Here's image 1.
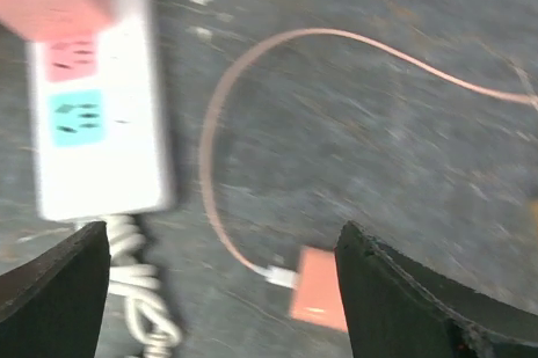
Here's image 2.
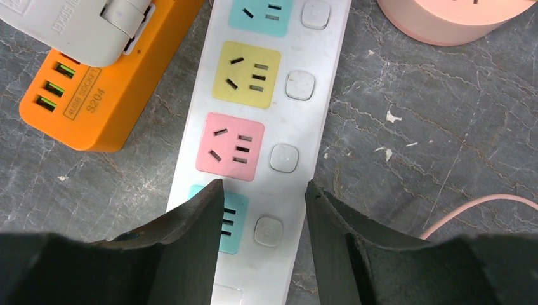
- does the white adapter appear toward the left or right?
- left
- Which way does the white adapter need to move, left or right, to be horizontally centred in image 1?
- right
